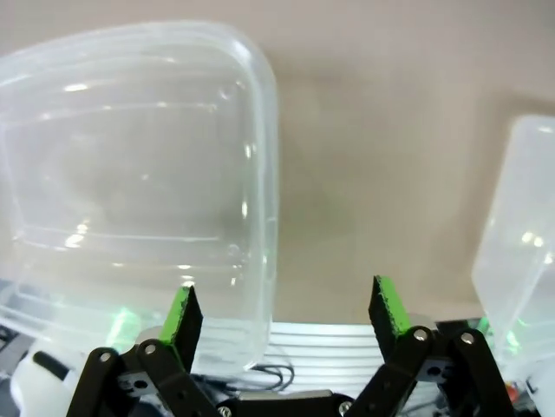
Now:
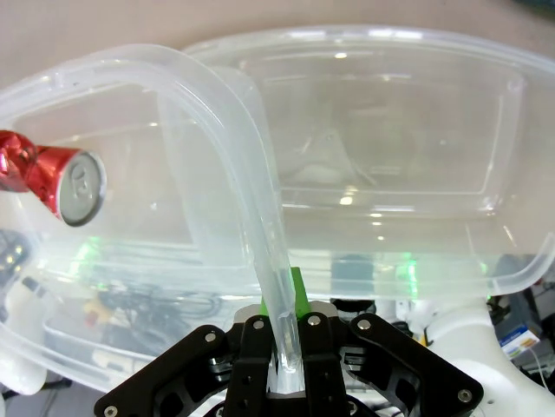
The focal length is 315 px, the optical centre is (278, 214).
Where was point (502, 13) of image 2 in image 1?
out of view
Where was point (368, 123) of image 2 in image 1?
out of view
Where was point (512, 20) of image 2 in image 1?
out of view
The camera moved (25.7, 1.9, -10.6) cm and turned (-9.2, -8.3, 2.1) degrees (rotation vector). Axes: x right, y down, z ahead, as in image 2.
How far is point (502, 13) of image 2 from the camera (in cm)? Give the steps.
Match in image 1: out of view, so can't triangulate
Depth by eye ≈ 18.3 cm
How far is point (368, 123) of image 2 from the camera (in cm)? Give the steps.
Match in image 1: out of view, so can't triangulate
Depth by eye ≈ 27.2 cm
